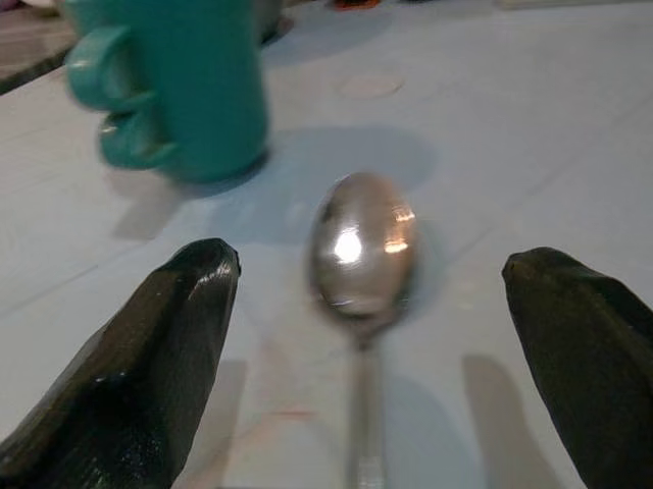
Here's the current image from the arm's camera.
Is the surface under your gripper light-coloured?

Yes, it is

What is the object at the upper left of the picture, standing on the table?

A teal mug

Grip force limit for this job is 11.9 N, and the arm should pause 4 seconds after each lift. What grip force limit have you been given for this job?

The grip force limit is 11.9 N.

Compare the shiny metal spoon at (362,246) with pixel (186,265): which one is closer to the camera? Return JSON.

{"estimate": "pixel (186,265)"}

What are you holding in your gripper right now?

Nothing, it's empty

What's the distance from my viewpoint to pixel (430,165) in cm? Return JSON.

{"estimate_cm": 22.2}

